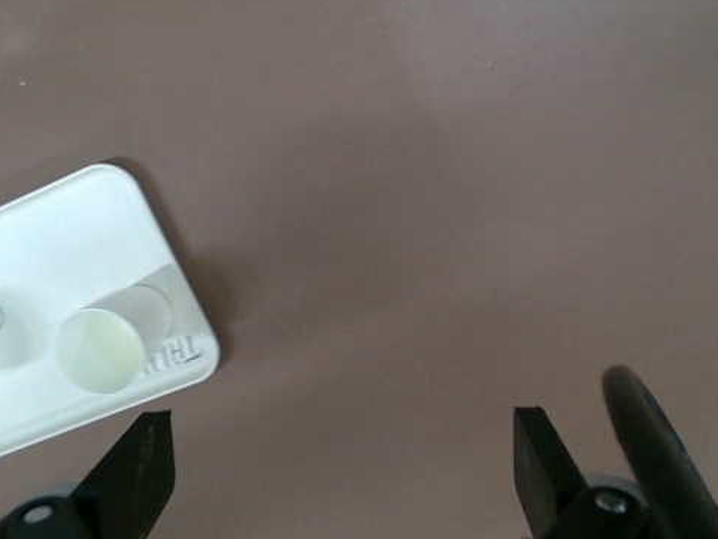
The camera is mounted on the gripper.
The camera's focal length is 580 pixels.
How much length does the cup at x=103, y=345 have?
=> 4.0 inches.
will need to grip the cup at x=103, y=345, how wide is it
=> 2.6 inches.
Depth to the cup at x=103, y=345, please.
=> 18.4 inches.
